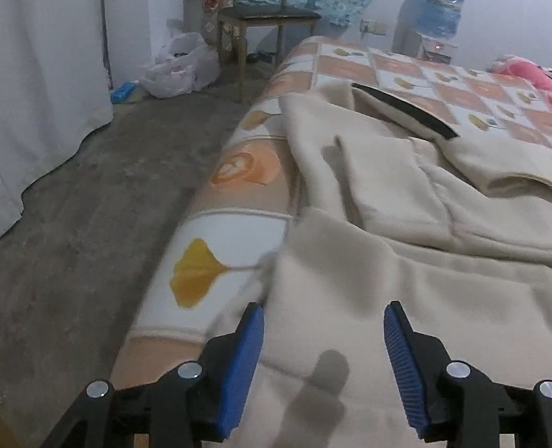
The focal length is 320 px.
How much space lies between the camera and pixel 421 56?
5.176ft

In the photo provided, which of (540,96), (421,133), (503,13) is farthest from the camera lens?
(503,13)

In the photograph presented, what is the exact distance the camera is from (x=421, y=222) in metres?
0.19

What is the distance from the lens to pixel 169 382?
7.3cm

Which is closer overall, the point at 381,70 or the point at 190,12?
the point at 381,70

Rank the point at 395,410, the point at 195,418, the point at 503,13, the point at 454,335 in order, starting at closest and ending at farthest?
1. the point at 195,418
2. the point at 395,410
3. the point at 454,335
4. the point at 503,13

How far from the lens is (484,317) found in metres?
0.16

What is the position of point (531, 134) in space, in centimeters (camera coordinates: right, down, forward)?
(40.1, -15.1, 37.9)

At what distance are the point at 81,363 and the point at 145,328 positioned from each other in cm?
59.1

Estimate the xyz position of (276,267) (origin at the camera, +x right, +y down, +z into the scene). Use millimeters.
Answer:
(0, 23, 165)

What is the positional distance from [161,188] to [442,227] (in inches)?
35.85

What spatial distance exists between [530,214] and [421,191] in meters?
0.12

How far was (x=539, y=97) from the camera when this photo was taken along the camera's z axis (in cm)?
48.6

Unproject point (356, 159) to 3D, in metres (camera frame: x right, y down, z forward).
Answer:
(0.059, -0.049, 0.231)

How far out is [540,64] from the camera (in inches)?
59.16

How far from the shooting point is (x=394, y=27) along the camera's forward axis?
167.0 cm

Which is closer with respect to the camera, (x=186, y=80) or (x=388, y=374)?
(x=388, y=374)

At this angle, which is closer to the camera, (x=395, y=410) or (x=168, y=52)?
(x=395, y=410)

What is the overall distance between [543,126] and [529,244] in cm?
42.9

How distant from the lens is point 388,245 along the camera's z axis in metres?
0.18

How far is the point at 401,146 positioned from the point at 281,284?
0.17m

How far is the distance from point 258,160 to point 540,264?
240 millimetres

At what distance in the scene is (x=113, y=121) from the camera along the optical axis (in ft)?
4.17
